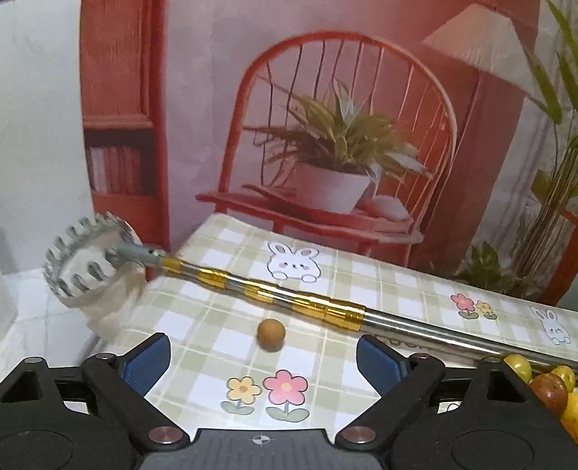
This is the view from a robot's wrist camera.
Q1. Pixel [464, 310]: more than 90 cm from the lens or not?
A1. No.

Q2. Guess how far pixel [383, 415] is from the lens.
A2. ~6.6 cm.

Q3. From this vantage point, how far off is pixel [43, 184]?
A3. ~86.7 cm.

